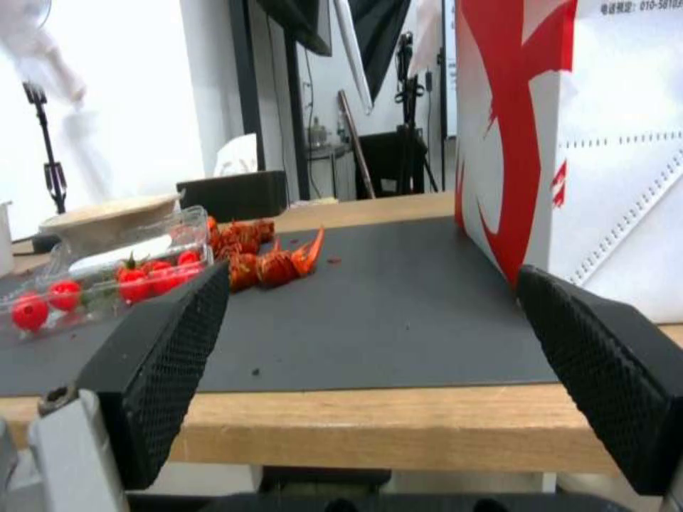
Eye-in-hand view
* **viewer distance to the bag at pixel (605, 143) (cm):** 21.0
* **measured depth of point (440, 460) (cm):** 17.6
* **real distance the bag at pixel (605, 143) to point (440, 460) (cm):** 17.6
* **distance point (621, 378) to point (385, 432) (cm):** 12.3
